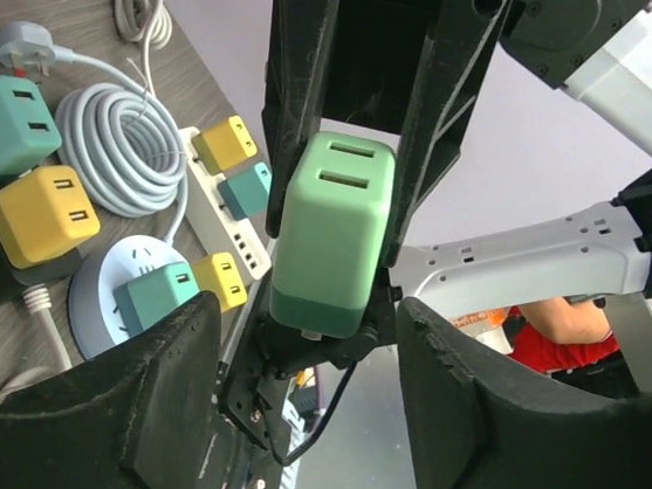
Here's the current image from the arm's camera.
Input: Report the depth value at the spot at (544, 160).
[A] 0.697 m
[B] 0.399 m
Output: A
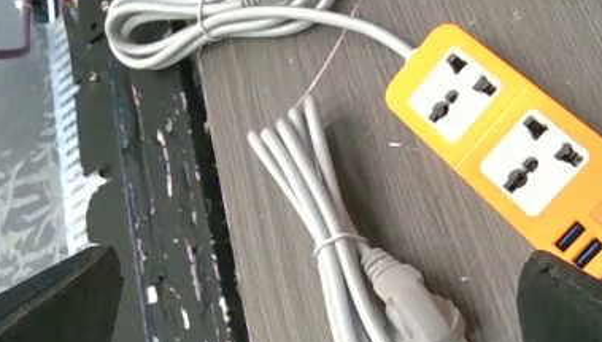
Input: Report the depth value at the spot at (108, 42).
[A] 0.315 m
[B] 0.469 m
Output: B
